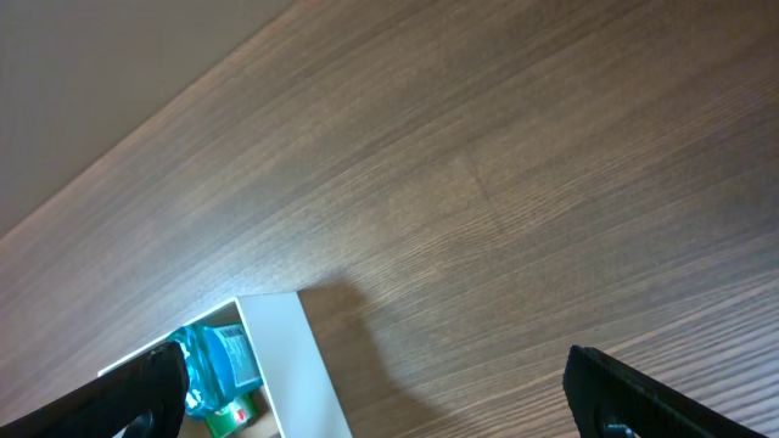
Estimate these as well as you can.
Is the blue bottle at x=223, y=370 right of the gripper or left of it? left
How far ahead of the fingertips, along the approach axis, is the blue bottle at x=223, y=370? 18.2 cm
